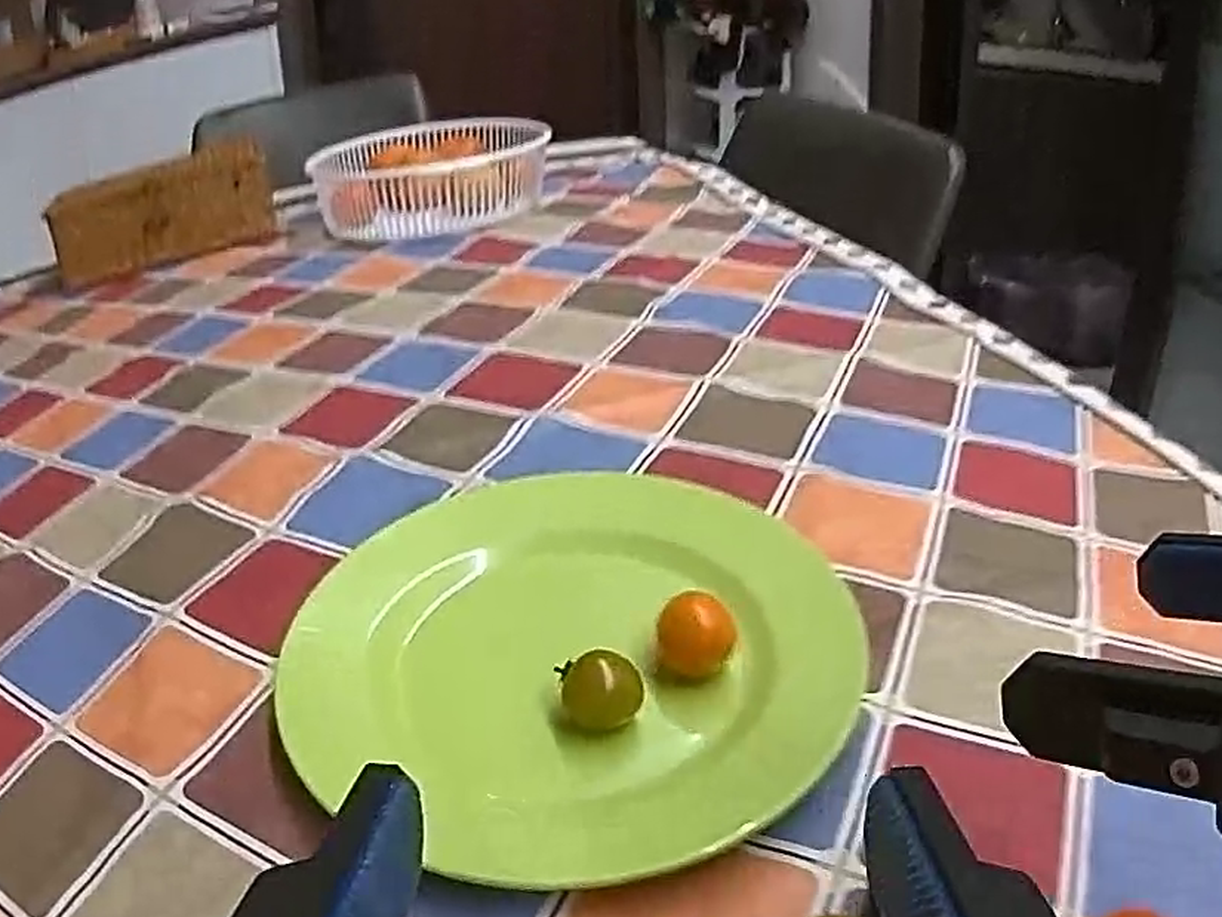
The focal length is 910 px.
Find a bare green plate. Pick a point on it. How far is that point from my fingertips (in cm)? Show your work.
Where the fingertips would meet: pixel (641, 787), depth ≈ 13.1 cm
Bare green plate: pixel (427, 651), depth ≈ 34.9 cm
Forward = object depth - fingertip depth = 34.9 - 13.1 = 21.8 cm
Right of the fingertips ≈ -8.4 cm
Down from the fingertips ≈ 0.5 cm
Straight-line distance = √(forward² + right² + down²) = √(21.8² + (-8.4)² + 0.5²) = 23.4 cm
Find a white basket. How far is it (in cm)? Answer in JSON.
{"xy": [369, 202], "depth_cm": 81.8}
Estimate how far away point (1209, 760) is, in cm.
10.6
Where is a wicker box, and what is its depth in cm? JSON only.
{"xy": [196, 202], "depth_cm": 82.6}
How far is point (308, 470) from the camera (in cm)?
47.5
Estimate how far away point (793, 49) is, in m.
1.987
